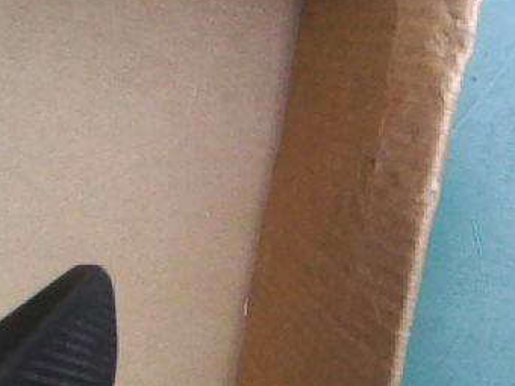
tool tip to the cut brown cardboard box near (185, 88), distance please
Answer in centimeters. 15.9
